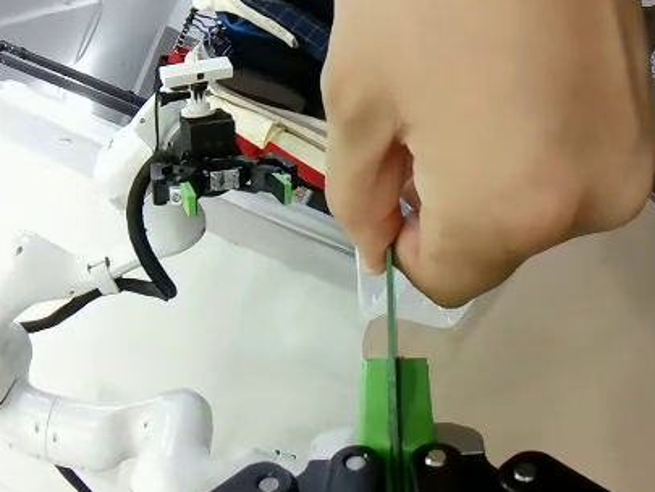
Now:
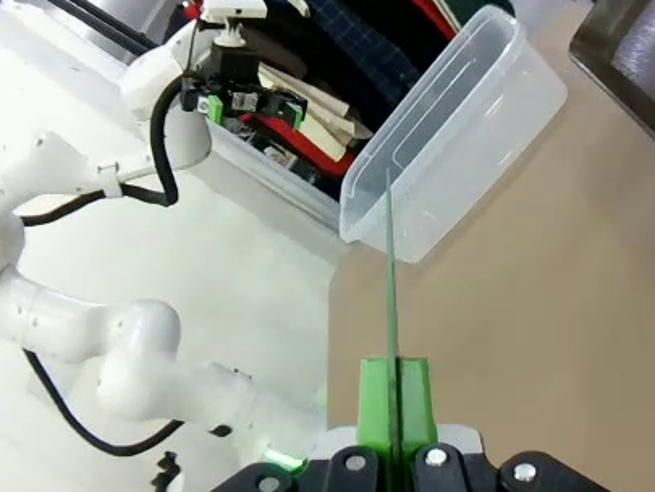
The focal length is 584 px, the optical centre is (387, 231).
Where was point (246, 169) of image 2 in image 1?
[261, 212]
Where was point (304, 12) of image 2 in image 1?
[292, 42]
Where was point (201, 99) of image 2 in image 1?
[172, 190]
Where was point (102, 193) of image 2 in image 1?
[97, 291]
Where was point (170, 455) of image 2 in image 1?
out of view
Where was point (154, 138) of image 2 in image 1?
[133, 234]
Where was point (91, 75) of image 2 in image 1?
[85, 143]
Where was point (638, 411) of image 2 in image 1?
out of view
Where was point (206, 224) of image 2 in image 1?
[229, 278]
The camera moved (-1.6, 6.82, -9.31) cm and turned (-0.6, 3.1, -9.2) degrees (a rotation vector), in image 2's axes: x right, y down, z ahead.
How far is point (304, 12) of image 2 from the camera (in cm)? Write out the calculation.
Match in image 1: (292, 42)
Lens distortion: too large to triangulate
Depth by eye ≈ 168.9 cm
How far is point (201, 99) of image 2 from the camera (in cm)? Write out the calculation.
Match in image 1: (172, 190)
Lens distortion: too large to triangulate
Depth by eye ≈ 60.6 cm
